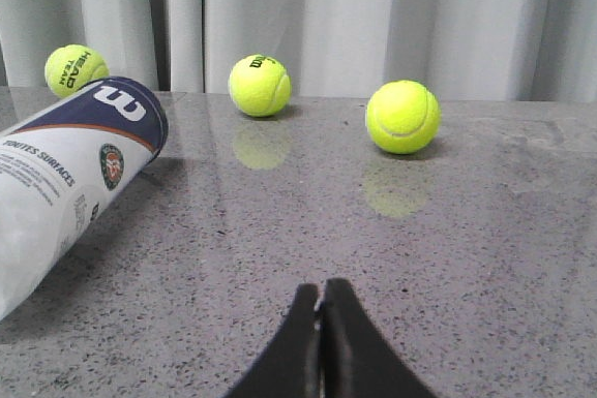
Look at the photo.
width (the tennis ball seen at [403, 117]):
2.5 inches
the tennis ball seen at [403, 117] distance from lens:
17.4 inches
